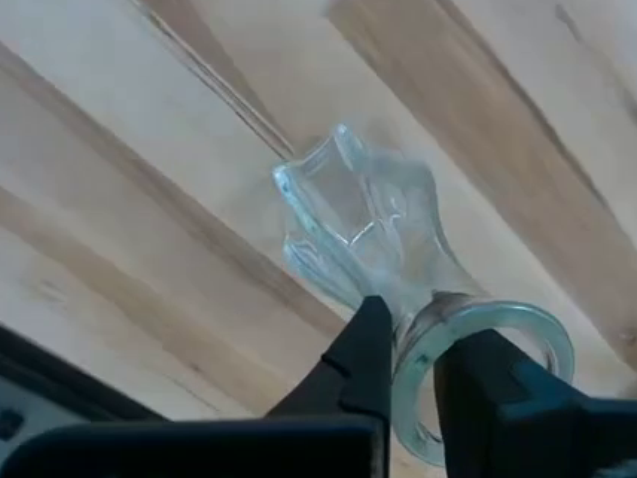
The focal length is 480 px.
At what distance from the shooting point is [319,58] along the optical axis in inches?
7.44

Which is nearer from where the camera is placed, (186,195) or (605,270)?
(186,195)

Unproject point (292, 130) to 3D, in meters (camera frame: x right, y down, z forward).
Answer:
(-0.010, -0.044, 0.198)

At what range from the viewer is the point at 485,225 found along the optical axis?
226 millimetres

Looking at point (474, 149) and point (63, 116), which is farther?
point (474, 149)

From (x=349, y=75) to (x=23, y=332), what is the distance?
174 millimetres

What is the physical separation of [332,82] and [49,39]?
10.1 centimetres

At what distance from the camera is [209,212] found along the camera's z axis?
206mm

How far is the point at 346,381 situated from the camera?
67 millimetres

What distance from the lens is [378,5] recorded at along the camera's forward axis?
18.4 cm

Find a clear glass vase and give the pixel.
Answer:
(360, 237)

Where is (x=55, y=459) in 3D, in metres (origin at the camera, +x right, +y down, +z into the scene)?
(-0.019, 0.016, 0.037)

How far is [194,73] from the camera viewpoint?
0.186 meters

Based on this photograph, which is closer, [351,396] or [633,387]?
[351,396]

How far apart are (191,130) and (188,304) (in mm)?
77

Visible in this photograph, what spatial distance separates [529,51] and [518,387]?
17.8 centimetres

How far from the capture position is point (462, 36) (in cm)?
19.2

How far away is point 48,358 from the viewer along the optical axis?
0.221 meters
